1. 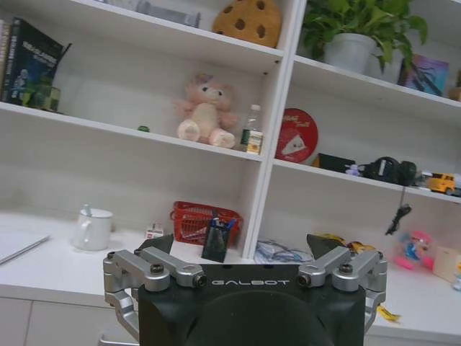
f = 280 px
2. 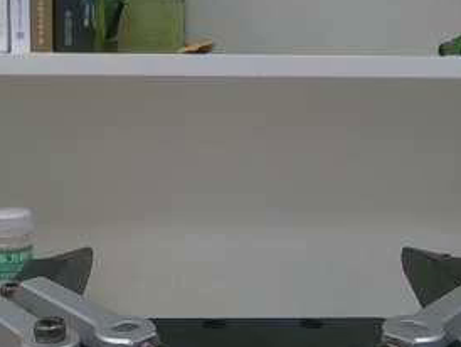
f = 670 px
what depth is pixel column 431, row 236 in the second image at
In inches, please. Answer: 32.7 inches.
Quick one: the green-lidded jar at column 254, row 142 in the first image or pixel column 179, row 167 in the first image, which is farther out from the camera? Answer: Pixel column 179, row 167 in the first image is the more distant one.
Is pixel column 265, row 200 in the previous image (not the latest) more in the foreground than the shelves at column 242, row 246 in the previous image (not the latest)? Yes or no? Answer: no
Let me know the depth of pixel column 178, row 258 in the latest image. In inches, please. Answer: It's about 32.2 inches away.
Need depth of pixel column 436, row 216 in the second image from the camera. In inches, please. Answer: It's 33.0 inches away.
